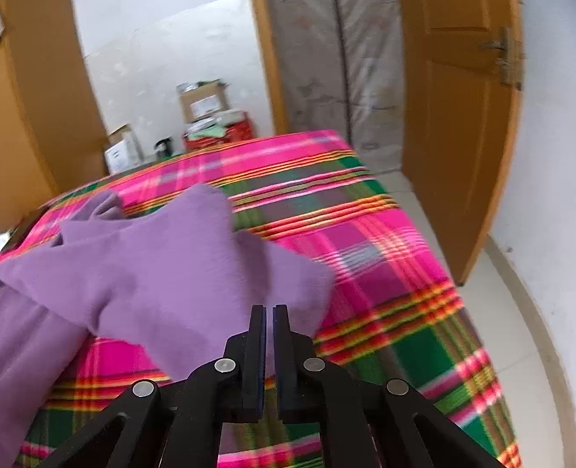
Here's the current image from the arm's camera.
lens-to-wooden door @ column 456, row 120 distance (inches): 34
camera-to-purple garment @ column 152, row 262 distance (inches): 7
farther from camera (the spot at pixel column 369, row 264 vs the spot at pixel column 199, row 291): spot at pixel column 369, row 264
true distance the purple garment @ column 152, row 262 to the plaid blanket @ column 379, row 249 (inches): 7
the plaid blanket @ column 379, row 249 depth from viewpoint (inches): 9
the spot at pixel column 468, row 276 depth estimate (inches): 39
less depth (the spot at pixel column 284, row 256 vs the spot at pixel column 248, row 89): spot at pixel column 284, row 256
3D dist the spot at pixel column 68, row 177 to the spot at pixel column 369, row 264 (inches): 52
